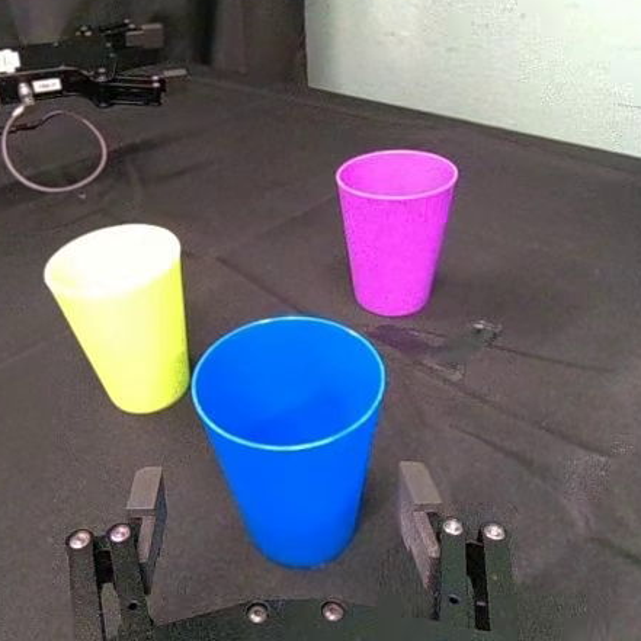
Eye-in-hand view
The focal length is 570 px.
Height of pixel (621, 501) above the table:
0.000 m
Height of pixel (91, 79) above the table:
0.108 m
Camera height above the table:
0.214 m
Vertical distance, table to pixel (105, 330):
0.064 m
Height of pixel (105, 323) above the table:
0.069 m
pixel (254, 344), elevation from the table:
0.073 m
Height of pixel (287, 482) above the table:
0.063 m
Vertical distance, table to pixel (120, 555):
0.094 m
